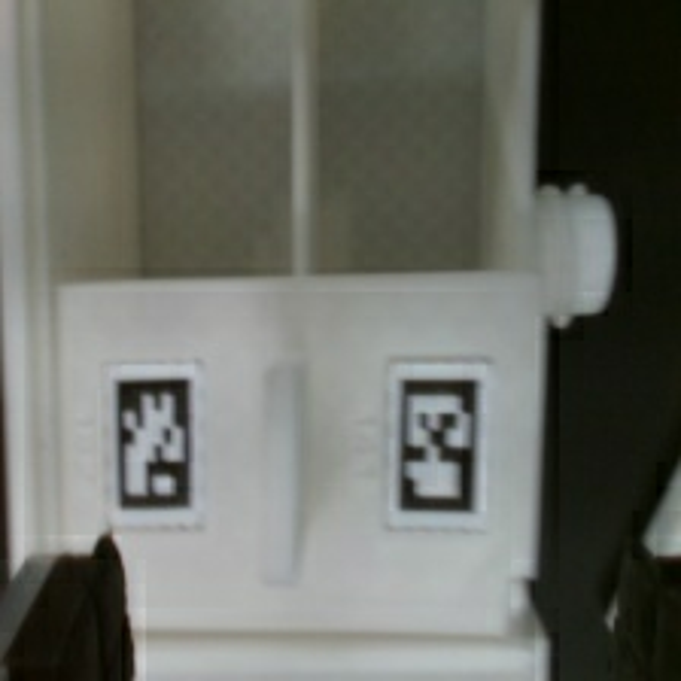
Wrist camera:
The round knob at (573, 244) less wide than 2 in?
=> Yes.
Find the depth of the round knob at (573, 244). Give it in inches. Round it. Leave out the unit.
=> 5
